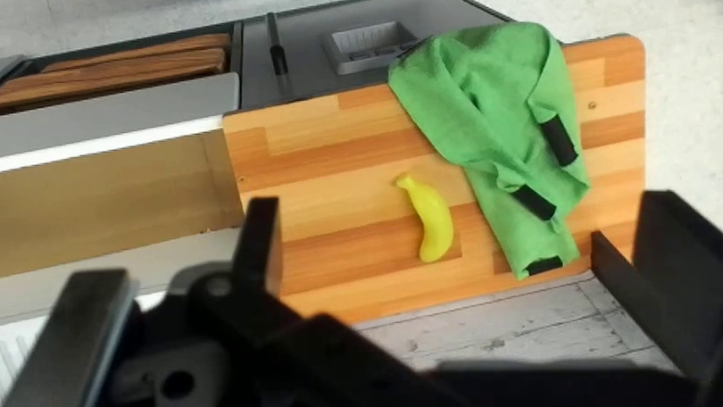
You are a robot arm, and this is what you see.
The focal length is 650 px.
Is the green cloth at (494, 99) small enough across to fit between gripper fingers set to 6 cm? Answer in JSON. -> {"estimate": false}
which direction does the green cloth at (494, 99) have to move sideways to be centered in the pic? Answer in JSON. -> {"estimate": "left"}
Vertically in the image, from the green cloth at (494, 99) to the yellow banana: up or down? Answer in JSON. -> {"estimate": "down"}
